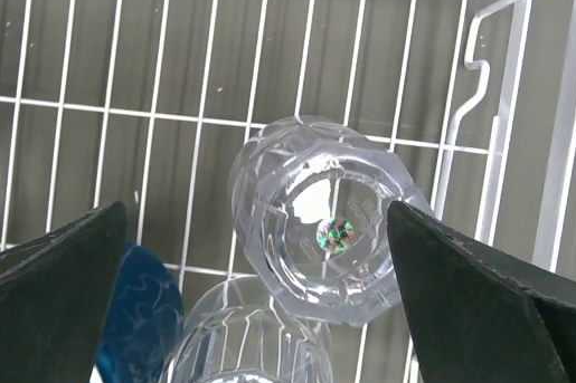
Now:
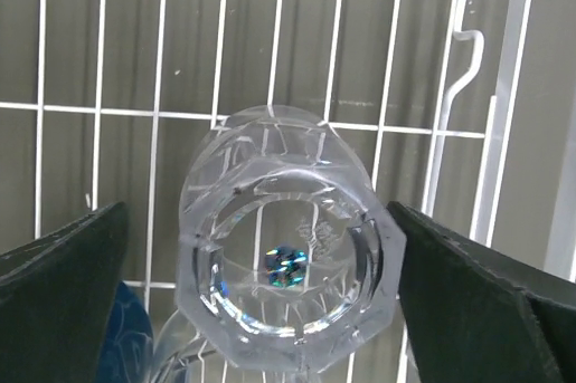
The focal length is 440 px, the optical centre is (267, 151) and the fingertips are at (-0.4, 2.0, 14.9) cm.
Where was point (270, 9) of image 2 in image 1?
[301, 39]
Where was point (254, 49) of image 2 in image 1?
[287, 72]
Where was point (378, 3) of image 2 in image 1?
[396, 36]
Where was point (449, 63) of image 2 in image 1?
[455, 88]
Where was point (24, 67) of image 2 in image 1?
[95, 78]
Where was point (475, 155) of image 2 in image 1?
[482, 172]
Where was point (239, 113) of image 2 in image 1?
[274, 123]
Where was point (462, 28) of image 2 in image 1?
[473, 59]
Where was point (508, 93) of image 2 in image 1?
[507, 115]
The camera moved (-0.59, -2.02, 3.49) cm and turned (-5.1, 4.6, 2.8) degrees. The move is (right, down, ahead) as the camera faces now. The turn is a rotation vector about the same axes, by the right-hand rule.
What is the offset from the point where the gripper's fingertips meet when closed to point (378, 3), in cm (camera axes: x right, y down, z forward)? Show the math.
Match in image 1: (396, 36)
Lens distortion: small
Without the rotation = (396, 36) rotated by (5.1, -4.6, -2.8) degrees = (355, -10)
Shift in x = 355 - 378 = -23 px
Pixels from centre = 355 - 267 = 88 px
Depth = (focal length * move right - pixels from centre * move ahead) / shift = (440 * (-0.59) - 88 * 3.49) / (-23) = (-259.6 - 307.12) / (-23) = -566.72 / (-23) = 24.6 cm
Right of the camera = (x - centre x) * depth / focal length = (378 - 267) * 24.6 / 440 = 6.2 cm
Down from the camera = (y - centre y) * depth / focal length = (3 - 151) * 24.6 / 440 = -8.3 cm
Offset = (right, down, depth) - fingertips = (6.2, -8.3, 24.6) - (-0.4, 2.0, 14.9) = (6.6, -10.3, 9.7) cm
Is that point where the fingertips would close? no
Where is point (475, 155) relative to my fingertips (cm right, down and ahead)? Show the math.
Match in image 1: (482, 172)
Lens distortion: small
Without the rotation = (482, 172) rotated by (5.1, -4.6, -2.8) degrees = (440, 123)
Shift in x = 440 - 475 = -35 px
Pixels from centre = 440 - 267 = 173 px
Depth = (focal length * move right - pixels from centre * move ahead) / shift = (440 * (-0.59) - 173 * 3.49) / (-35) = (-259.6 - 603.77) / (-35) = -863.37 / (-35) = 24.7 cm
Right of the camera = (x - centre x) * depth / focal length = (475 - 267) * 24.7 / 440 = 11.7 cm
Down from the camera = (y - centre y) * depth / focal length = (155 - 151) * 24.7 / 440 = 0.2 cm
Offset = (right, down, depth) - fingertips = (11.7, 0.2, 24.7) - (-0.4, 2.0, 14.9) = (12.1, -1.8, 9.8) cm
Is that point where the fingertips would close? no
